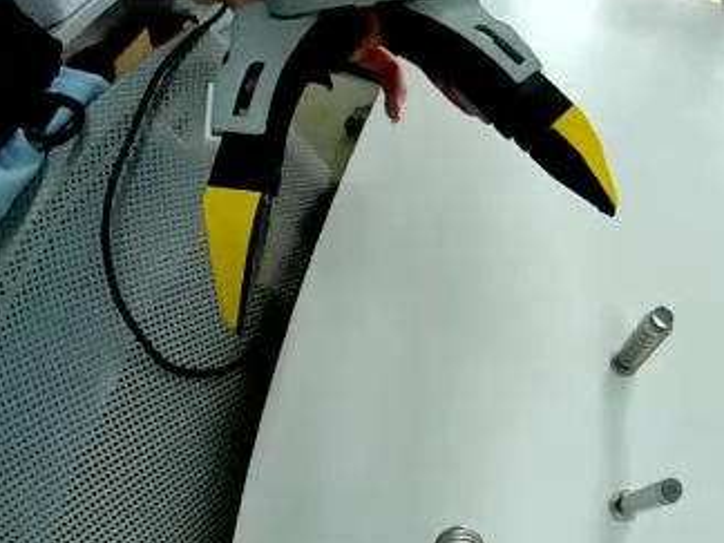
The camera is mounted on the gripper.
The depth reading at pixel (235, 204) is 6.3 in.
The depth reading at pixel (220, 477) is 10.2 in.
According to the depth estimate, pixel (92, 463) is 8.2 in from the camera.
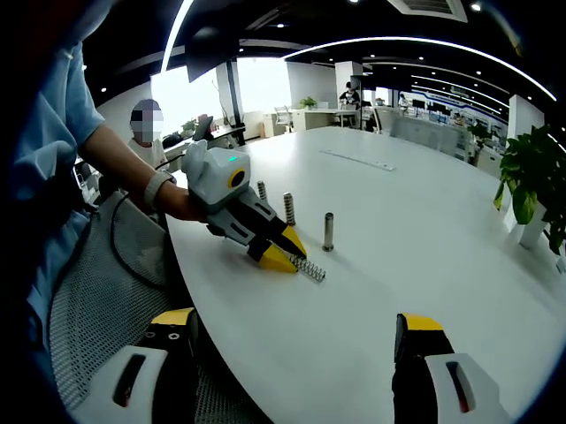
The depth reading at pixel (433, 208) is 12.9 in.
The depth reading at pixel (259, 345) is 6.5 in.
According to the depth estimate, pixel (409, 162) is 22.3 in from the camera.
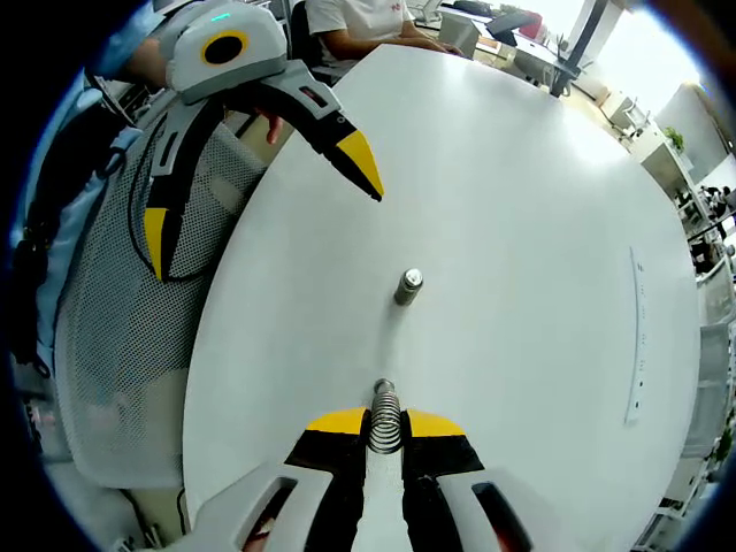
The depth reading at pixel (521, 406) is 7.7 in.
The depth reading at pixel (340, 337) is 8.2 in.
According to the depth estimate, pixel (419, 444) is 3.0 in from the camera.
